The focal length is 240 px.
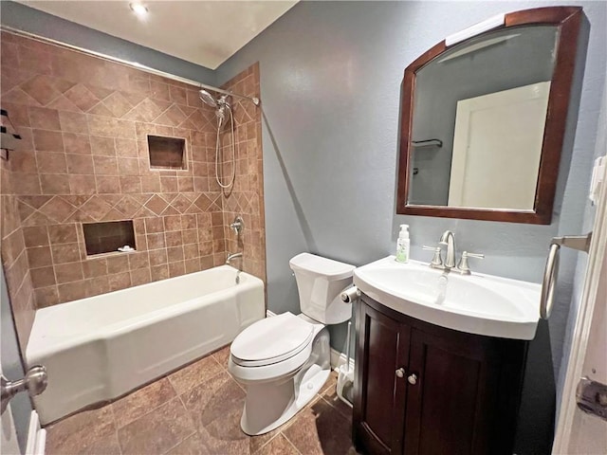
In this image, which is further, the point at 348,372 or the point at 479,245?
the point at 348,372

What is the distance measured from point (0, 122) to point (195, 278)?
1680mm

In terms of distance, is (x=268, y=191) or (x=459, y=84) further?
(x=268, y=191)

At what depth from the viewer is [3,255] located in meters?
1.20

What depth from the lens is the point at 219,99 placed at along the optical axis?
7.32 ft

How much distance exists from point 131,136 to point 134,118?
0.15 m

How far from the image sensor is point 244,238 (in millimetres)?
2404

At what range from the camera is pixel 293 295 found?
1974 mm

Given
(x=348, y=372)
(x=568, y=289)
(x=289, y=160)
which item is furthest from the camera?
(x=289, y=160)

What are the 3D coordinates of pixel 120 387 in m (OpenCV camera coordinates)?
(-1.14, 0.99, 1.52)

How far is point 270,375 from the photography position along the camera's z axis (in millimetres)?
1200

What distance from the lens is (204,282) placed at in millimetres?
2523

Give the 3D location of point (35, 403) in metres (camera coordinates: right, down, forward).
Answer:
(-1.43, 0.94, 1.30)

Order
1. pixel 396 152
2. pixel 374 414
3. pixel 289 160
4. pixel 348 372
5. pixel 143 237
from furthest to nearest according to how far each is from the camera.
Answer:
1. pixel 143 237
2. pixel 289 160
3. pixel 348 372
4. pixel 396 152
5. pixel 374 414

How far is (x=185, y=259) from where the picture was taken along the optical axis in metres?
2.46

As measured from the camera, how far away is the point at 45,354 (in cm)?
131

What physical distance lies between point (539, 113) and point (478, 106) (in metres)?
0.21

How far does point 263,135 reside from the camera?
2016 mm

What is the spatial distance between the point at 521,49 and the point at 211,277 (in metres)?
2.70

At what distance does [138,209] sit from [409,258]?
2210 mm

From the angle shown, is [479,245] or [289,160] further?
[289,160]

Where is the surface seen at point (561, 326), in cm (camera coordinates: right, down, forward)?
(93, 36, 88)

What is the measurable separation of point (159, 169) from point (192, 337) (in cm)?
151
